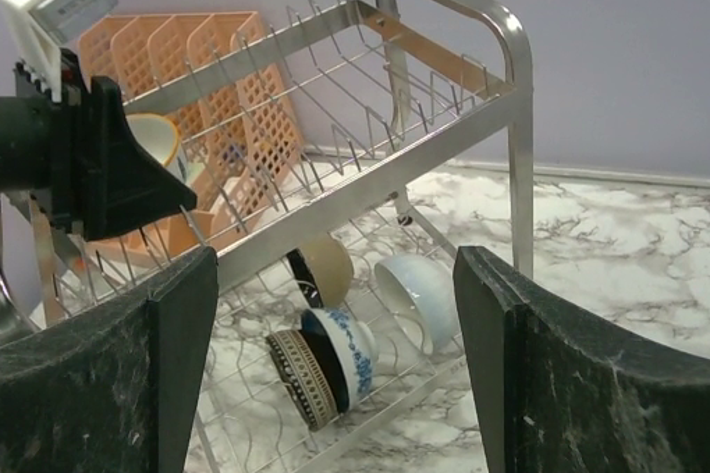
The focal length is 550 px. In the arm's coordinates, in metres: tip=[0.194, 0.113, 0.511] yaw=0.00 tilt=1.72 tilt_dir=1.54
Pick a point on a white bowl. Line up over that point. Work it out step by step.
White bowl: at (416, 290)
Where the gripper would land: below the picture
Offset right in the picture ≈ -0.005 m
Offset up in the picture ≈ 0.258 m
Picture right, in the arm's axes = (cos(yaw), sin(yaw)) = (cos(0.00), sin(0.00)) = (1.000, 0.000)
Picture up, in the arm's axes = (-sin(yaw), cos(yaw)) = (0.000, 1.000)
Move = offset right × picture right + offset up × picture up = -0.005 × (1.000, 0.000) + 0.258 × (0.000, 1.000) = (-0.005, 0.258) m
Target = tip + move = (0.194, 0.113) + (-0.005, 0.258) = (0.189, 0.371) m
Distance to move = √((-0.005)² + 0.258²) = 0.258 m
Already lined up (within 0.02 m)? 0.258 ≥ 0.02, so no
